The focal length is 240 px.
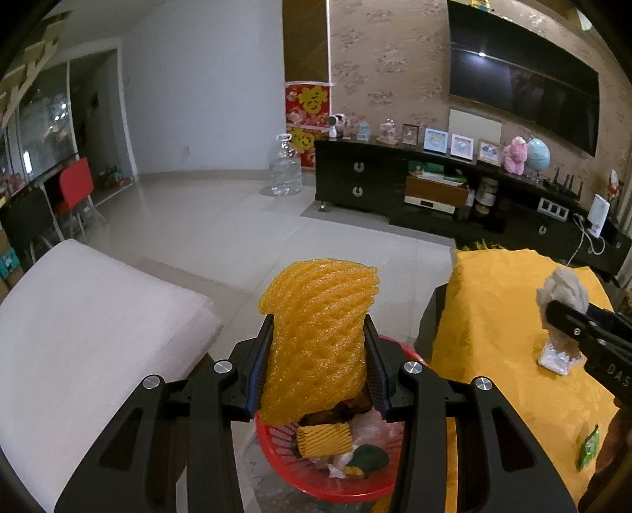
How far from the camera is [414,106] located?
3.997 ft

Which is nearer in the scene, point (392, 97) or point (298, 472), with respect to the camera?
point (298, 472)

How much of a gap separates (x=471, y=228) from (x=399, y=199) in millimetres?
436

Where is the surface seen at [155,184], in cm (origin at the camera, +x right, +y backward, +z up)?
(-185.0, -225.3, 90.4)

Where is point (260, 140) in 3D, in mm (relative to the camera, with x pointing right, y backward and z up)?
(-444, -1750, 979)

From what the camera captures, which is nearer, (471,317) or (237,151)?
(471,317)

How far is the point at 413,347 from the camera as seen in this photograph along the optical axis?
0.713 m

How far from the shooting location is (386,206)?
49.79 inches

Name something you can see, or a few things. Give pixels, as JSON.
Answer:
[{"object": "ribbed yellow foam net sleeve", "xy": [318, 336]}, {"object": "small green packet", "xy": [589, 450]}, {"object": "red plastic mesh basket", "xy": [328, 480]}, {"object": "crinkled wrapper", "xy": [557, 357]}]

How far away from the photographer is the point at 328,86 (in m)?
1.300

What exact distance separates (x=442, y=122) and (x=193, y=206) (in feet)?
5.996

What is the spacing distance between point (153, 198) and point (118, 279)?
6.650 feet

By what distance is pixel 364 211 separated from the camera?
1428 millimetres

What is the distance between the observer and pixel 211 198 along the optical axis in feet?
5.613

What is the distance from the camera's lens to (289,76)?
52.02 inches

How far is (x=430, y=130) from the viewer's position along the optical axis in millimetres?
1019

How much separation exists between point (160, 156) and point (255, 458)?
9.797 feet

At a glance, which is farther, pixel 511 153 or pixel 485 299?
pixel 511 153
